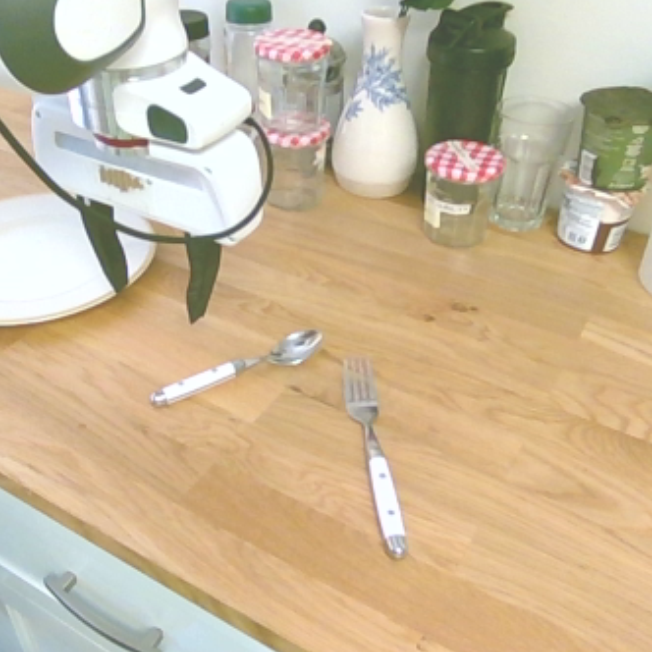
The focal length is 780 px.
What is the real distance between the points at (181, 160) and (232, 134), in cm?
3.9
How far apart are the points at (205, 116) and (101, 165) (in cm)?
12.3
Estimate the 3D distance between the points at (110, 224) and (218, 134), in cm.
17.1
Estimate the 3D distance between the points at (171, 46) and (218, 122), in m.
0.059
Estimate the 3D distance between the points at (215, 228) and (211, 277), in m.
0.074
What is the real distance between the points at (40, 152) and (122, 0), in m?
0.213
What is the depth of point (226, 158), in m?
0.521
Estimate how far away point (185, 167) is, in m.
0.544
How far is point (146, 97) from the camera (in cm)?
50.2
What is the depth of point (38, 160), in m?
0.622
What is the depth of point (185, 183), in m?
0.549
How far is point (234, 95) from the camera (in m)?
0.524
